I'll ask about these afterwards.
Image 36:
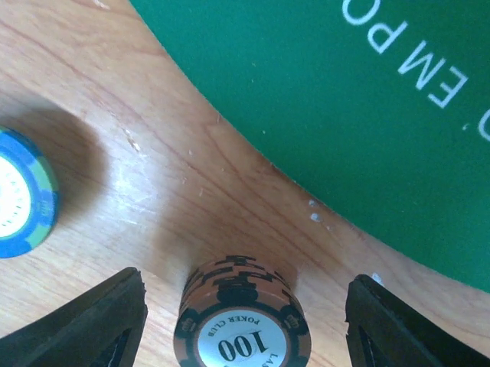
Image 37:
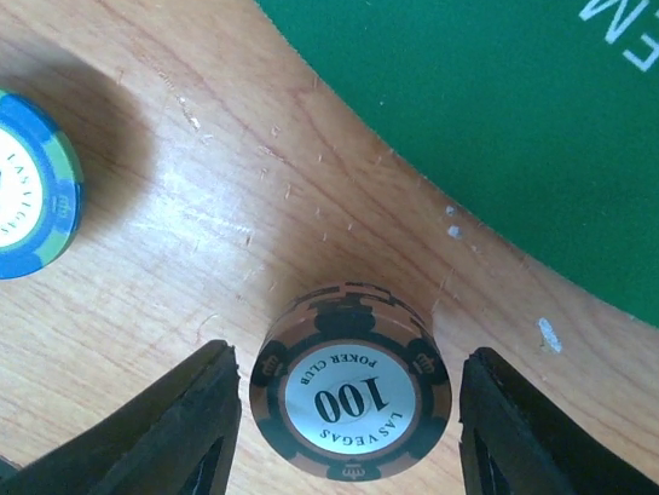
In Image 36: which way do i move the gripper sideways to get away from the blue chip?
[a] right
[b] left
[a] right
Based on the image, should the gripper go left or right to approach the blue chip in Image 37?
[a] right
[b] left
[b] left
